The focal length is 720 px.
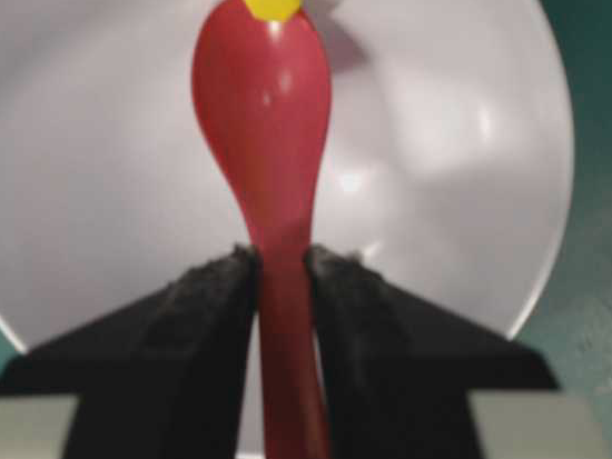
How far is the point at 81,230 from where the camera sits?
21.6cm

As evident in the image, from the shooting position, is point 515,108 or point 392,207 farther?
point 392,207

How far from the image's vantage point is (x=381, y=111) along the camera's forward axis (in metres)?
0.21

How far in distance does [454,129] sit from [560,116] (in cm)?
4.5

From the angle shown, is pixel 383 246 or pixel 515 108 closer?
pixel 515 108

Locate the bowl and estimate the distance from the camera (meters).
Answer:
[444, 127], 0.201 meters

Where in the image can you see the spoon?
[267,83]

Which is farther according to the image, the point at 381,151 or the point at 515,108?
the point at 381,151

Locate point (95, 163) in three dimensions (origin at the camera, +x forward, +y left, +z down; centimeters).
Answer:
(21.8, 6.4, -2.0)

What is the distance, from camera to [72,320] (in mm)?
206

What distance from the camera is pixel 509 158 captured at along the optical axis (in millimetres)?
179

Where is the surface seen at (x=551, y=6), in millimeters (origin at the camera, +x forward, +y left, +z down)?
(212, -71, -65)

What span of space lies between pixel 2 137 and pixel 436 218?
0.403ft

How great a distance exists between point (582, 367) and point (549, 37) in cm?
13.4

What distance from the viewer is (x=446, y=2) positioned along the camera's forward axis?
0.18 m

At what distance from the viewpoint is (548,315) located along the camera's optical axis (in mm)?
242

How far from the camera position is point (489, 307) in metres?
0.18

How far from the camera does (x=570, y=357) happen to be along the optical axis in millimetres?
246

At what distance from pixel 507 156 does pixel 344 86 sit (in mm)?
58
